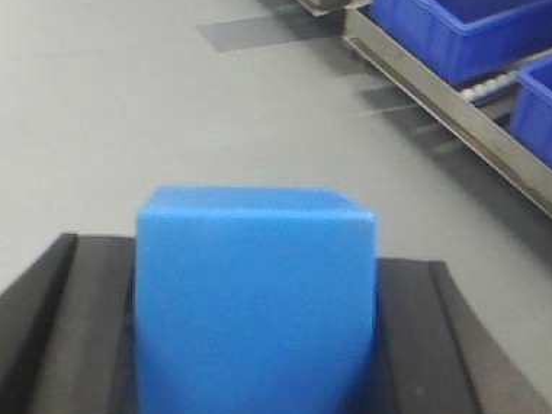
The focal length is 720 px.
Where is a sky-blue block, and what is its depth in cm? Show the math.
Position in the image: (256, 279)
Edge pixels: (135, 318), (374, 318)
Size in the image = 374 - 135 = 239 px
Actual size: about 3.6 cm
Distance from the camera = focal length * actual size / size in the image = 720 * 3.6 / 239 = 10.8 cm
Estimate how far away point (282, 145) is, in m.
1.642
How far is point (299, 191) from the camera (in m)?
0.143
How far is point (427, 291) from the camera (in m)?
0.110
